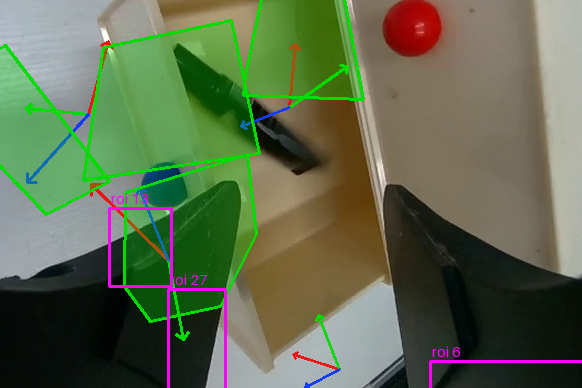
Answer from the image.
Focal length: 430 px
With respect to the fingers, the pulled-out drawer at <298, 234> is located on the left.
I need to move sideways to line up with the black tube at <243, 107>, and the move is 1.2in left.
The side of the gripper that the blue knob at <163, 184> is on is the left.
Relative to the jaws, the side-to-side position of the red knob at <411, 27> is 1.3in right.
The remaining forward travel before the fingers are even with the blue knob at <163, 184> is 0.4in.
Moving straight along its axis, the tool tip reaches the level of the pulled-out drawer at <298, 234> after 1.2in.
